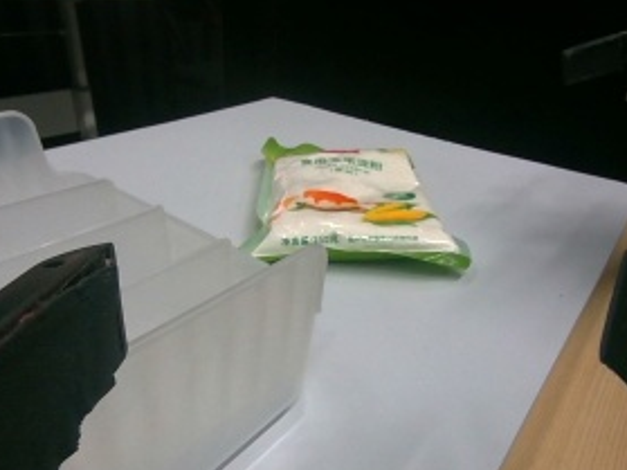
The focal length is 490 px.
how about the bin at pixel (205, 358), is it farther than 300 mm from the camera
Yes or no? no
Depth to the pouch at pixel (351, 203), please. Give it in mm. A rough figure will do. 358
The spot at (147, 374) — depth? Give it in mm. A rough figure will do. 134
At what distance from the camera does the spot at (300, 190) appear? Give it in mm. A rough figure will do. 368
